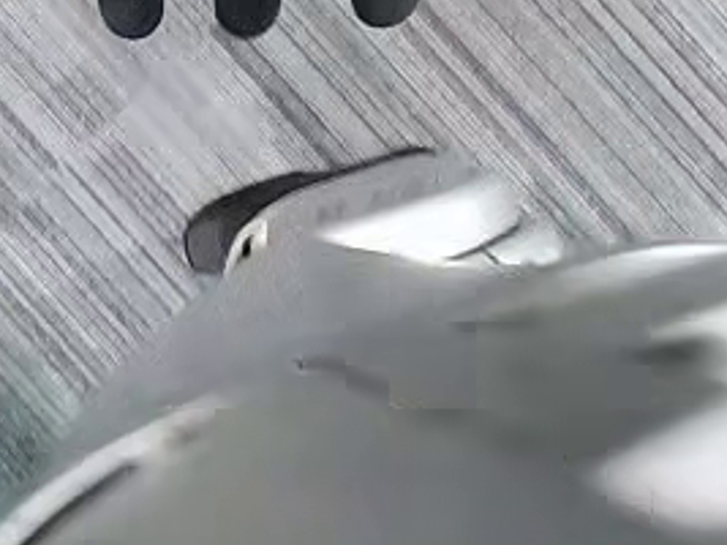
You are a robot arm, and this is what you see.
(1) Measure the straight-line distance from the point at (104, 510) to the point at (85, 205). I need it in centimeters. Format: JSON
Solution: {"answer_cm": 46.0}
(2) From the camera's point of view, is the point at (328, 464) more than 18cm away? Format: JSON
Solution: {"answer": false}
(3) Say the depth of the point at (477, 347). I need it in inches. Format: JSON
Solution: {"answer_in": 4.6}
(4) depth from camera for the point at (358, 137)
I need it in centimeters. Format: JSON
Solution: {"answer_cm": 54.2}
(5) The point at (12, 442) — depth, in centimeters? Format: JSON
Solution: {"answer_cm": 54.1}
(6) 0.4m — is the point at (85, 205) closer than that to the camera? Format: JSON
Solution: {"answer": false}
